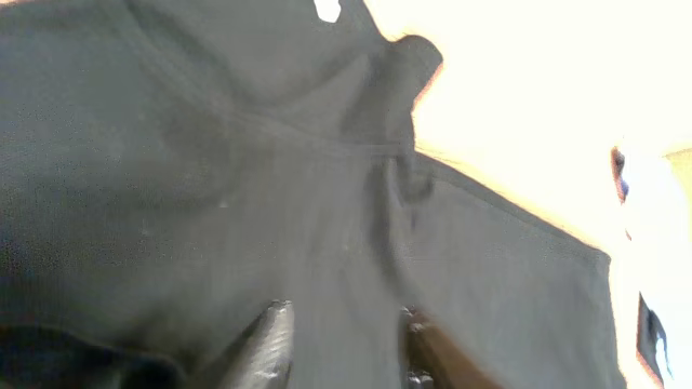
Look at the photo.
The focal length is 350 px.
Estimate depth: the spot at pixel <54, 289>. In inches, please. Answer in JSON.
Answer: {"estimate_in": 5.1}
I want the one farther from the camera, the spot at pixel <245, 61> or the spot at pixel <653, 279>. Answer in JSON.
Answer: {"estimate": "spot at pixel <653, 279>"}
Need to know the nearer one: the spot at pixel <602, 139> or the spot at pixel <152, 107>. Answer in JSON.
Answer: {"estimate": "spot at pixel <152, 107>"}
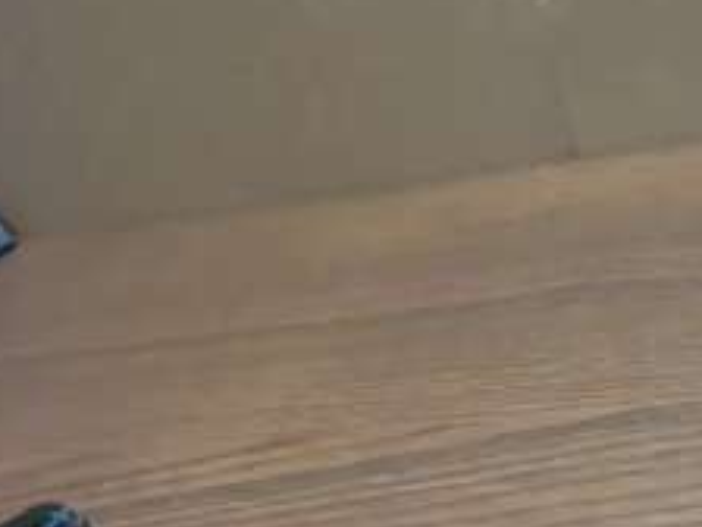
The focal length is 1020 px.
Estimate depth: the spot at pixel <314, 308>. In inches, please. Answer in JSON.
Answer: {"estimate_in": 22.4}
I want the one farther from the camera, the spot at pixel <327, 180> or the spot at pixel <625, 51>. Answer in JSON.
Answer: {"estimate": "spot at pixel <327, 180>"}
Need to know the nearer one: the spot at pixel <421, 377> or the spot at pixel <98, 51>. Answer in JSON.
Answer: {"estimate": "spot at pixel <421, 377>"}
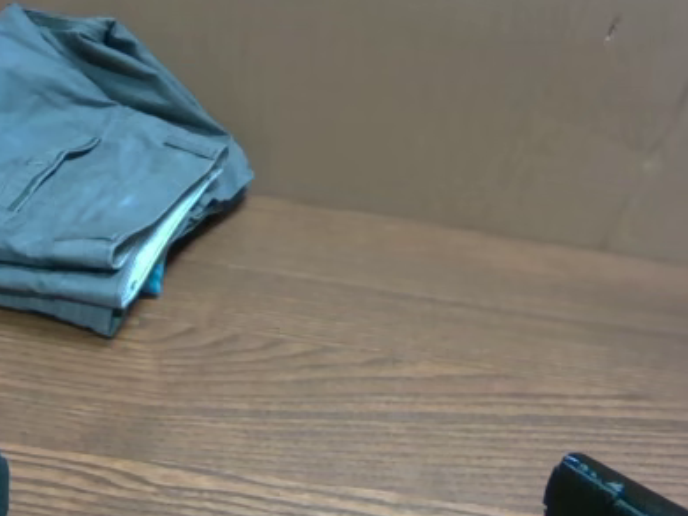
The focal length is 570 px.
Estimate depth: the spot at pixel <539, 432>. In inches, please. Answer in JSON.
Answer: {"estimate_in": 14.9}
I want the one farther from the camera, the spot at pixel <85, 342> or the spot at pixel <632, 393>. Answer in JSON.
Answer: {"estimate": "spot at pixel <632, 393>"}
Need to know the nearer one: the spot at pixel <16, 171> or the spot at pixel <58, 346>. Answer in JSON.
Answer: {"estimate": "spot at pixel <58, 346>"}
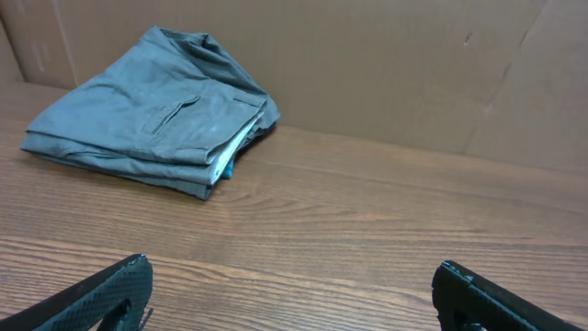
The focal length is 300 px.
Estimate depth: the spot at pixel <507, 124>. In inches, please. Answer in JSON.
Answer: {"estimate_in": 23.7}
I want the one farther from the camera, the spot at pixel <260, 311> or the spot at pixel <365, 238>. Answer in JSON.
Answer: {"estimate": "spot at pixel <365, 238>"}
Need to know the nearer one: the spot at pixel <548, 270> or the spot at pixel <191, 39>. Answer in JSON.
Answer: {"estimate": "spot at pixel <548, 270>"}
